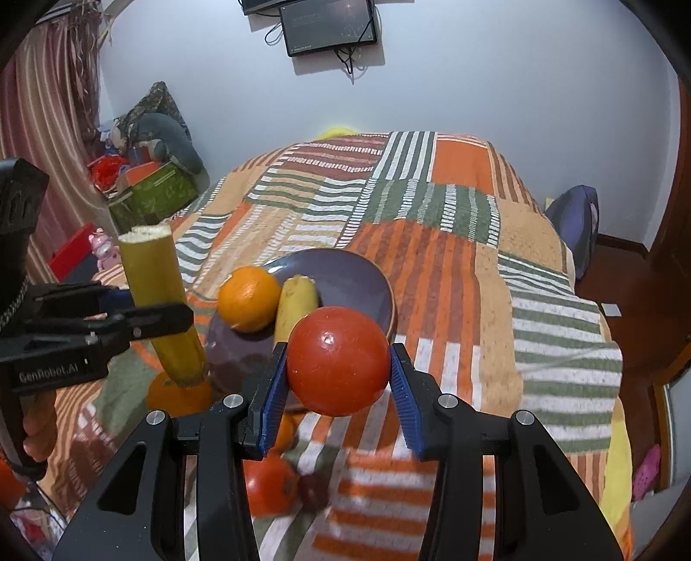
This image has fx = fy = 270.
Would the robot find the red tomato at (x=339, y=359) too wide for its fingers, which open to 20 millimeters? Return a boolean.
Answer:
true
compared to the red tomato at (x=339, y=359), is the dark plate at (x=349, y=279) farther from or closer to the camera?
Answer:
farther
